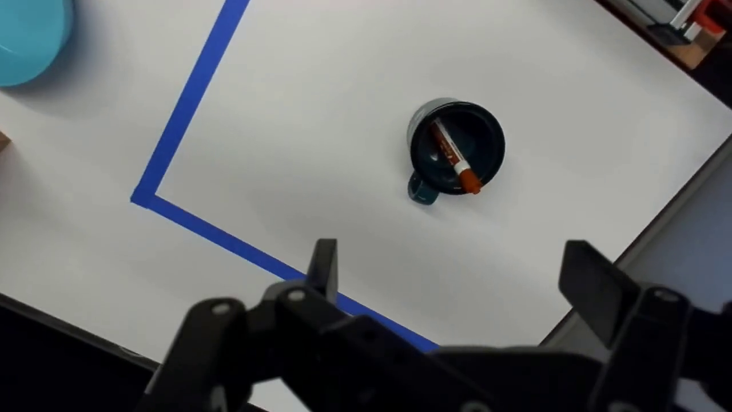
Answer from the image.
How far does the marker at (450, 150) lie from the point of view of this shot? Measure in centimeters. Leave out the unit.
47.9
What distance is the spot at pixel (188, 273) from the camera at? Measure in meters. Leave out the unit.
0.614
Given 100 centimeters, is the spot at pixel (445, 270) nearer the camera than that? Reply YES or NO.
YES
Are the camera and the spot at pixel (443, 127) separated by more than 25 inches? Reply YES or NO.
NO
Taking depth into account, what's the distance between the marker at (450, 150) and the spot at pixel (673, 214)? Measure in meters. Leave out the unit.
0.354
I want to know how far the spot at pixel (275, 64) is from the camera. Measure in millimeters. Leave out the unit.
512
